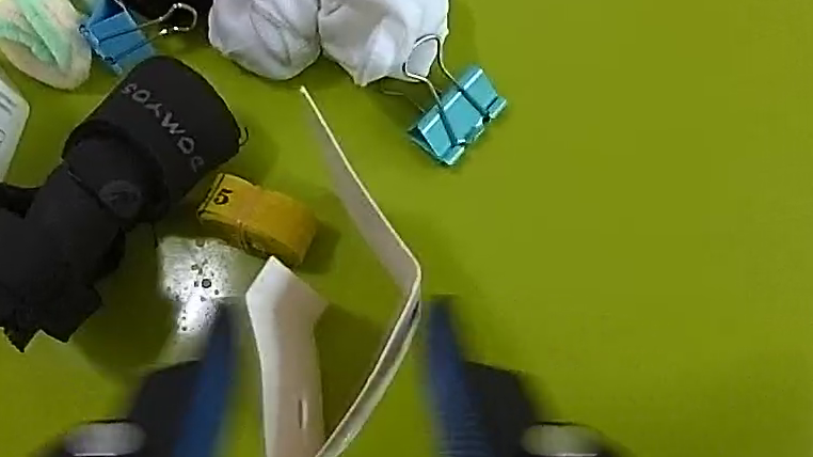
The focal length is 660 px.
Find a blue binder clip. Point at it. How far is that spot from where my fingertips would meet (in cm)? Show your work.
Where the fingertips would meet: at (331, 337), depth ~ 12.9 cm
Blue binder clip: at (460, 112), depth ~ 17.2 cm
Forward = object depth - fingertip depth = 17.2 - 12.9 = 4.3 cm
Right of the fingertips ~ 3.5 cm
Down from the fingertips ~ -4.8 cm
Total distance = sqrt(forward**2 + right**2 + down**2) = sqrt(4.3**2 + 3.5**2 + (-4.8)**2) = 7.3 cm
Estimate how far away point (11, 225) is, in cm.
14.2
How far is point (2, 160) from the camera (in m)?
0.19
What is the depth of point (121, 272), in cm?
17.8
